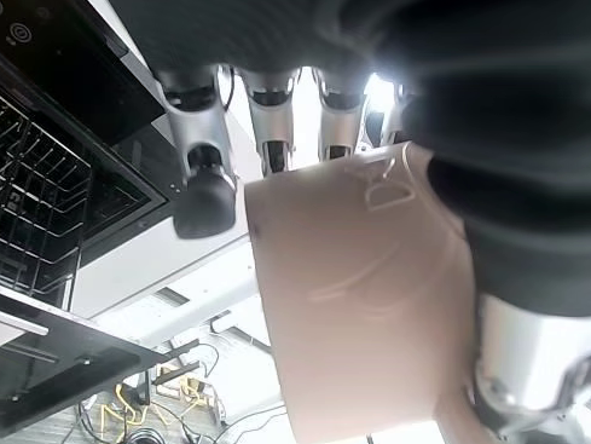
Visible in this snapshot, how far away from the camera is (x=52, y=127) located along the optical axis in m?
0.440

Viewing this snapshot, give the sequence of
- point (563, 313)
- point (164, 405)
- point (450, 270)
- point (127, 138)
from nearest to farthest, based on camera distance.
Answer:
point (563, 313) → point (450, 270) → point (127, 138) → point (164, 405)

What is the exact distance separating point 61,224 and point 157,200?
0.119 metres

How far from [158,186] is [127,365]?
225 millimetres

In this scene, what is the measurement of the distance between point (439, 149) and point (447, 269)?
0.038 metres

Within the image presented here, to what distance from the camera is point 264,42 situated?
0.073m

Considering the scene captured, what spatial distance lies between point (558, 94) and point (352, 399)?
0.079 meters

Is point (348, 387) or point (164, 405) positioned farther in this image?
point (164, 405)

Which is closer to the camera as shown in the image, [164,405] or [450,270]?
[450,270]

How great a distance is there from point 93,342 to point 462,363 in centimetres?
31.8

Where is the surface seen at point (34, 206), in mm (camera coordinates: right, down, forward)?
(-312, -16, 490)

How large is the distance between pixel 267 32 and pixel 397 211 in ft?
0.160

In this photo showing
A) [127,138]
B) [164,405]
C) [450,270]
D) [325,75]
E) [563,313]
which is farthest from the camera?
[164,405]

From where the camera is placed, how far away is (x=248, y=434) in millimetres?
1352

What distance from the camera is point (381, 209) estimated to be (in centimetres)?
9.6

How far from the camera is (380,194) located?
0.098 m

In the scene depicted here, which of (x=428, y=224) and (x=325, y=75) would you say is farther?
(x=325, y=75)

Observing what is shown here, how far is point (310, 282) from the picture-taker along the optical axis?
95 millimetres

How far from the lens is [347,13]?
0.060 meters

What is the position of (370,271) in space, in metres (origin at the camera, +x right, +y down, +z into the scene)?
(0.018, 0.012, 0.092)

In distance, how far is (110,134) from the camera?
1.450ft

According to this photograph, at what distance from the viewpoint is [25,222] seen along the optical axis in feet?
1.599

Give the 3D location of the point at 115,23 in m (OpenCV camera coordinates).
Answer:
(-0.155, -0.170, 0.365)
